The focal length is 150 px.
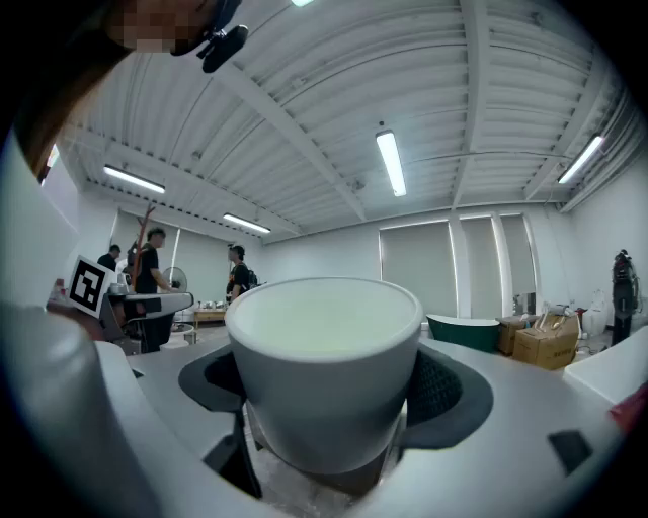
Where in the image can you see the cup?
[322,363]

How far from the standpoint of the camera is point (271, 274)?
5.603 m

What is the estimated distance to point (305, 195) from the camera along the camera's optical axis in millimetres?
3286

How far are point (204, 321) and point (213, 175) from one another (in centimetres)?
418.9

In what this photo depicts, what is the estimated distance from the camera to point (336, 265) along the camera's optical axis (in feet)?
14.491

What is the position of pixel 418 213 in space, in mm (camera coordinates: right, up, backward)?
(2403, 1170, -3549)

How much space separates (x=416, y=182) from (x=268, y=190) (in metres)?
3.072

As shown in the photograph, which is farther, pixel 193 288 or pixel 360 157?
pixel 193 288

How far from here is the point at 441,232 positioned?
322.8 centimetres

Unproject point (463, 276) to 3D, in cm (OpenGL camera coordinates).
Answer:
(309.2, -39.6, -277.6)

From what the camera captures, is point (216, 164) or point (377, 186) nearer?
point (216, 164)

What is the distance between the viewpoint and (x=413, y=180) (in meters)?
2.567

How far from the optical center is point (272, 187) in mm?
2965

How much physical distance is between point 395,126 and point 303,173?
5.528ft

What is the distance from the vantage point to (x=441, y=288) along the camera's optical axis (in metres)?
3.032

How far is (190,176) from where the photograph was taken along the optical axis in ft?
7.257

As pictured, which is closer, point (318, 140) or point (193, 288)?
point (318, 140)

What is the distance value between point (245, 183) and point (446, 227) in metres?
4.686
